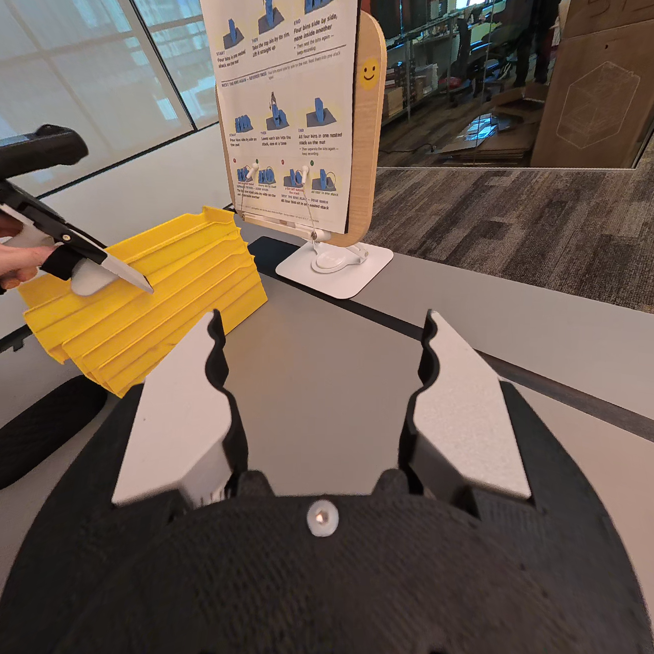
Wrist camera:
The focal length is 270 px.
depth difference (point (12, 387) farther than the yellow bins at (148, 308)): 173 mm
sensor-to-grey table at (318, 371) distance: 406 mm
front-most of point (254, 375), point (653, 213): point (254, 375)
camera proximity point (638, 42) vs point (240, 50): point (240, 50)
